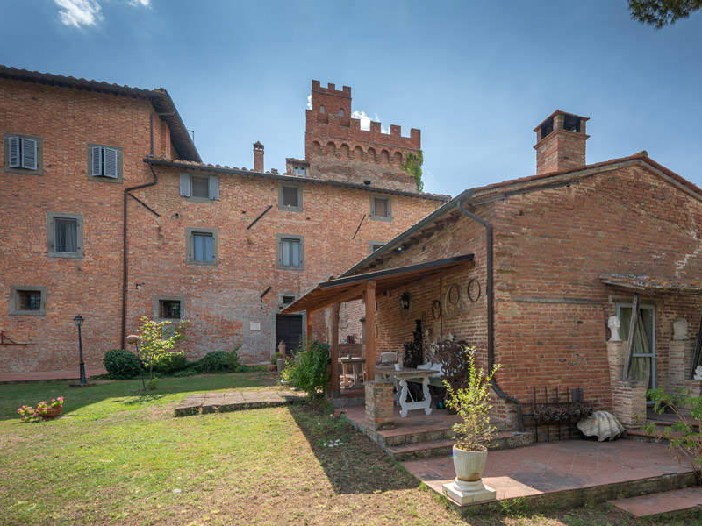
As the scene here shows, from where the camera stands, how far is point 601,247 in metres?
6.73

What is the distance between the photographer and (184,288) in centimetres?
1607

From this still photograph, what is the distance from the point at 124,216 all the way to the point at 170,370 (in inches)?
248

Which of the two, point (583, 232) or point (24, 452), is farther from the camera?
point (583, 232)

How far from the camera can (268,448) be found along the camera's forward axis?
5.57 m

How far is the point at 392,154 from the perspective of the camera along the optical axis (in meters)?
25.9

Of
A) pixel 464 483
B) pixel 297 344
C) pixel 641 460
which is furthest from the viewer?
pixel 297 344

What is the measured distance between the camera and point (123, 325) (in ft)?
49.7

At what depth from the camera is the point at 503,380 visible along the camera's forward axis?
5.86 m

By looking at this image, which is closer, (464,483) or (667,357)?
(464,483)

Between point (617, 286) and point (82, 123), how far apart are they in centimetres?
1813

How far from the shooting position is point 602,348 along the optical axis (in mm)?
6463

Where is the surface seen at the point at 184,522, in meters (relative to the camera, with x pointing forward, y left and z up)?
(3.49, 1.47, -2.30)

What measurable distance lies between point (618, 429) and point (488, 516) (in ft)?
11.2

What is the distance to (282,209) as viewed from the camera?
1766cm

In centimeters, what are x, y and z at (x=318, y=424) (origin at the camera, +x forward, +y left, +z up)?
(671, 56, -274)

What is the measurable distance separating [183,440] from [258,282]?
11.4 metres

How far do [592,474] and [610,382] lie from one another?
2.51m

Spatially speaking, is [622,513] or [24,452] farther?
[24,452]

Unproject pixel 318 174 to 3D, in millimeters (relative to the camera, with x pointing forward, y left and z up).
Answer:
(24407, 1976, 5441)

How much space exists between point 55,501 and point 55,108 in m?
16.3

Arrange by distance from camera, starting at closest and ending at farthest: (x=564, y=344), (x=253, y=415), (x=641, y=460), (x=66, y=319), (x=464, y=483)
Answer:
1. (x=464, y=483)
2. (x=641, y=460)
3. (x=564, y=344)
4. (x=253, y=415)
5. (x=66, y=319)

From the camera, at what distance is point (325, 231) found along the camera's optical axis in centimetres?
1825
